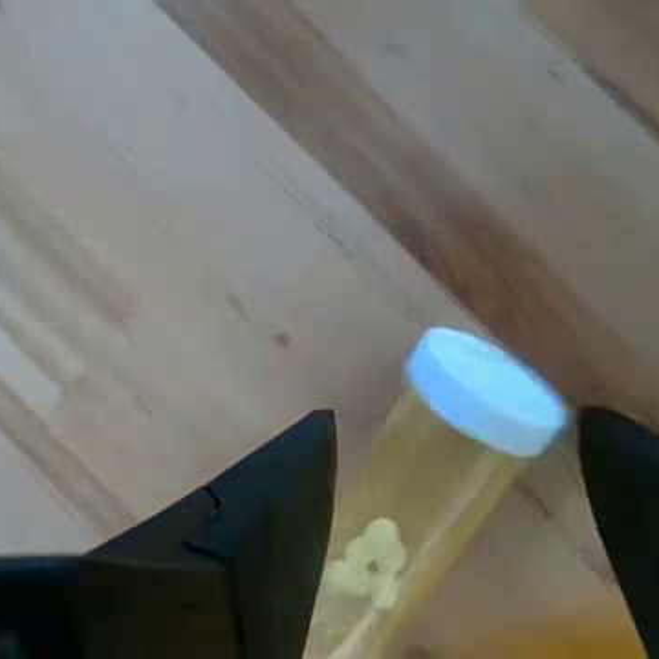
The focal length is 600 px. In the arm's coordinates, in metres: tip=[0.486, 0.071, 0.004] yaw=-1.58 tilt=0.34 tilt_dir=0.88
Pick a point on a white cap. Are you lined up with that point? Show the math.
White cap: pixel (476, 385)
Going straight down, the gripper lands at: (471, 431)
Error right in the image ≈ 0.002 m
Error up in the image ≈ 0.011 m
Image right, in the arm's axes = (cos(yaw), sin(yaw)) = (cos(-1.58), sin(-1.58)) = (-0.009, -1.000)
Image up, in the arm's axes = (-sin(yaw), cos(yaw)) = (1.000, -0.009)
Move = error right × image right + error up × image up = 0.002 × (-0.009, -1.000) + 0.011 × (1.000, -0.009) = (0.011, -0.002) m
Goal = tip + move = (0.486, 0.071) + (0.011, -0.002) = (0.497, 0.069) m
Length of the move = √(0.011² + (-0.002)²) = 0.011 m
Lined up (within 0.02 m)? 0.011 < 0.02, so yes
